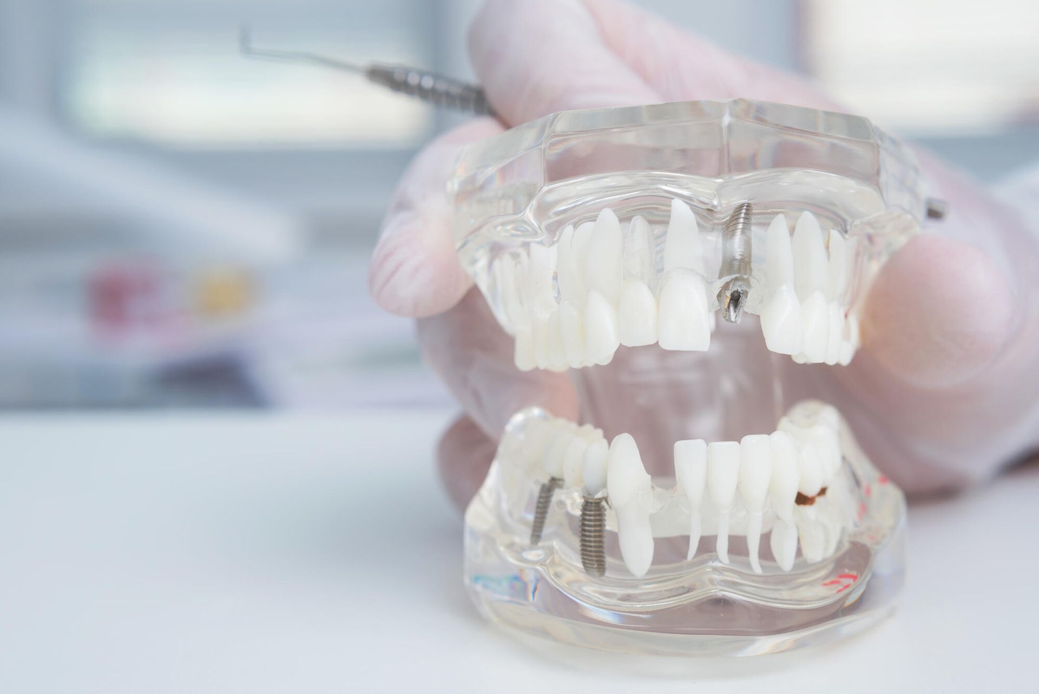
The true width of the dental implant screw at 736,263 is 0.4 centimeters.
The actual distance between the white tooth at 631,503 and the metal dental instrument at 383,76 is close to 12.2 centimeters.
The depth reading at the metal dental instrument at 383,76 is 29.5 centimeters.
